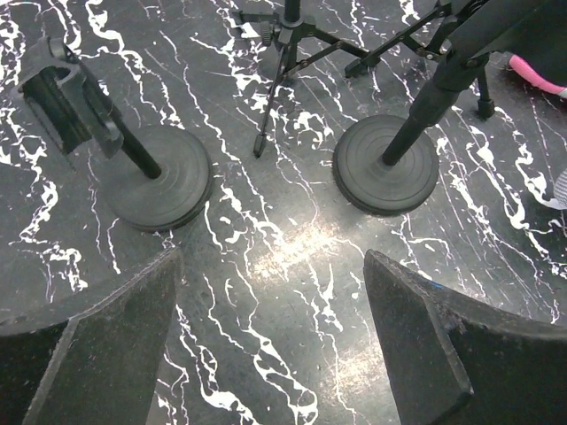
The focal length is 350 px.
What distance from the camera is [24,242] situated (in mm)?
355

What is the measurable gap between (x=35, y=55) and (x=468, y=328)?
233mm

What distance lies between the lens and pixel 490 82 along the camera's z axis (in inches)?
15.51

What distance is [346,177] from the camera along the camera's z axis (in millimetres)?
352

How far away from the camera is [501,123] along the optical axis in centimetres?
38.2

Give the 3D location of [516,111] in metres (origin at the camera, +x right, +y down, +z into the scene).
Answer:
(0.270, -0.117, 0.385)

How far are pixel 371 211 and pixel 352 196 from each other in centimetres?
2.5

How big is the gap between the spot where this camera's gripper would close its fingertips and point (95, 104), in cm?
13.3

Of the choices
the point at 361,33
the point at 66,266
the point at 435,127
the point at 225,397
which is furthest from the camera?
the point at 361,33

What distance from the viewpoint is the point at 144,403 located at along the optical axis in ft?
0.36

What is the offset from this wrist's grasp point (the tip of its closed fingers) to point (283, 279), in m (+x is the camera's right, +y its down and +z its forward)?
(0.008, 0.045, 0.195)

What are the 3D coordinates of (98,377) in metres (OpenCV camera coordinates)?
(-0.042, 0.039, 0.082)

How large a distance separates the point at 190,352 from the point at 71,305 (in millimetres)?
270

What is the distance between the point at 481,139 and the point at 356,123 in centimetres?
14.1

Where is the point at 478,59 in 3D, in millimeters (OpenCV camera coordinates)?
(111, -86, 189)

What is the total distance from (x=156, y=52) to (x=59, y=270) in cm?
26.7

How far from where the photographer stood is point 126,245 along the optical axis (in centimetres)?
35.3

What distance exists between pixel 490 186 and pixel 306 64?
0.24m

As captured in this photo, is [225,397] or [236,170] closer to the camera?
[225,397]

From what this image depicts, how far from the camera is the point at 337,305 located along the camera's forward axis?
0.34 m

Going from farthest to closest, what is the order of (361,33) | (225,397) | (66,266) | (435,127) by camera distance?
(361,33), (435,127), (66,266), (225,397)

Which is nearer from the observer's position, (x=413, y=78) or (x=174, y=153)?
(x=174, y=153)

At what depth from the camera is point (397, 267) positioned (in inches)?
4.63

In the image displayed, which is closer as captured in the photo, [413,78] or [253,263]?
[253,263]

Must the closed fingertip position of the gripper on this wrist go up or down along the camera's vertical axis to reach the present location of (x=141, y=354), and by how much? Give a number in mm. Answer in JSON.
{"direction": "down", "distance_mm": 25}

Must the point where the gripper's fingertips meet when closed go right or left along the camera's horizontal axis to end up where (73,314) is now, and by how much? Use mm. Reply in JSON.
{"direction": "left", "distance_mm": 44}

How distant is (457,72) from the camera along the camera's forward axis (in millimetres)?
201
